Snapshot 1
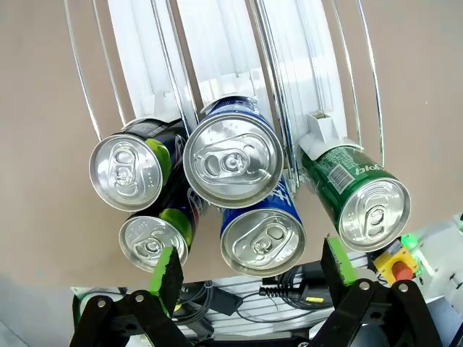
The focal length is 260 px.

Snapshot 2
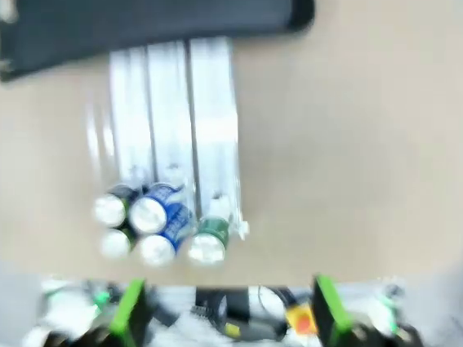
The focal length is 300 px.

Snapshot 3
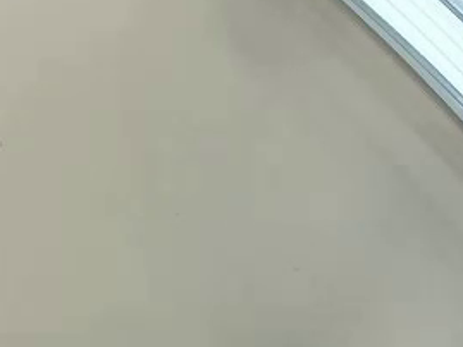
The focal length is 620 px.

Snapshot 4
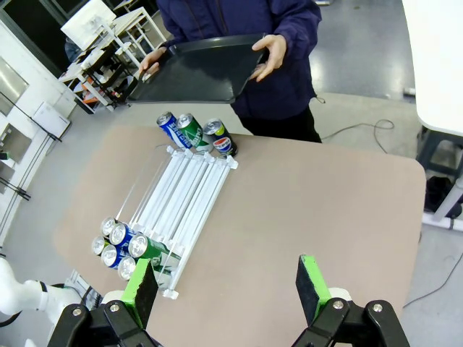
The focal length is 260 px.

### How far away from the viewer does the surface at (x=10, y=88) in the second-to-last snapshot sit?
27.8 cm

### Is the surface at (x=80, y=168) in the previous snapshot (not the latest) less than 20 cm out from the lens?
nope

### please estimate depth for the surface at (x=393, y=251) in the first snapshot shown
44.8 cm

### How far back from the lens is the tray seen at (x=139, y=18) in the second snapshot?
44.5 cm

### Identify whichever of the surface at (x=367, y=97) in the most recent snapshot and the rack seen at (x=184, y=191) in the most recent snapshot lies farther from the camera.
the surface at (x=367, y=97) in the most recent snapshot

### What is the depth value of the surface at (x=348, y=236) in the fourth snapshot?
49.3 cm

